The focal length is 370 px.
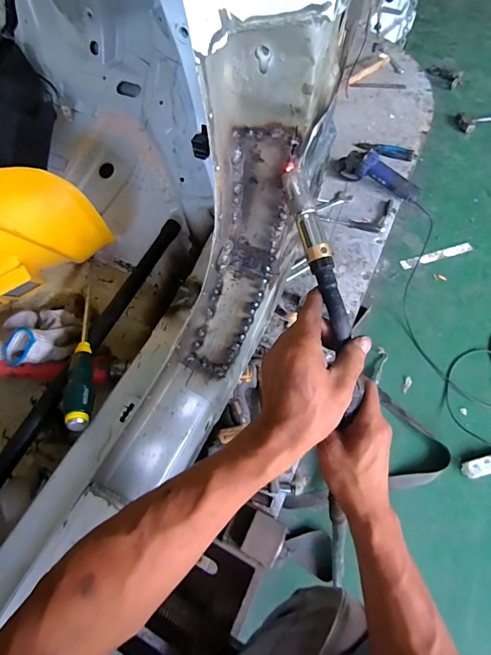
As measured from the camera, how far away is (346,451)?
0.371 m

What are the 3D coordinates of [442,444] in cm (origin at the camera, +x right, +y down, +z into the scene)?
(70.2, 41.6, 138.8)

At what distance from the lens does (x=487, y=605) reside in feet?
3.832

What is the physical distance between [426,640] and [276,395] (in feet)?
0.750

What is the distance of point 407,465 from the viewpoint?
1.428 meters

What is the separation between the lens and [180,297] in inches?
21.60

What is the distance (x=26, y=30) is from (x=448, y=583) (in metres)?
1.811

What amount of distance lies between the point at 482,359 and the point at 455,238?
683 mm

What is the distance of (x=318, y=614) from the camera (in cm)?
44.9

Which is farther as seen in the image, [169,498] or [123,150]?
[123,150]

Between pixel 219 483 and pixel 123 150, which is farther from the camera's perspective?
pixel 123 150

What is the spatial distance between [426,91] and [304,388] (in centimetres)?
178.8

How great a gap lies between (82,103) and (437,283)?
1578 mm

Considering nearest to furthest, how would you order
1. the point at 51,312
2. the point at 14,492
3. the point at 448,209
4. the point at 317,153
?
1. the point at 317,153
2. the point at 14,492
3. the point at 51,312
4. the point at 448,209

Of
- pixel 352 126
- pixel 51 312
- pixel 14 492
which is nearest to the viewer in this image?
pixel 14 492

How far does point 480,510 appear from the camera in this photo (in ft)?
4.208

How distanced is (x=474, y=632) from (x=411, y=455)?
0.492 m

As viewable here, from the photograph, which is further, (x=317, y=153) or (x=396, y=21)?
(x=396, y=21)

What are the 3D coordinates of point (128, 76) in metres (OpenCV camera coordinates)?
(-0.245, -0.524, 0.749)

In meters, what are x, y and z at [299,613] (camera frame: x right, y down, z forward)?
(0.062, 0.334, 0.459)

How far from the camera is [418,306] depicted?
163.4 cm

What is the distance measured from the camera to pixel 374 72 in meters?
1.628

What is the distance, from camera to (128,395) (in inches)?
18.28
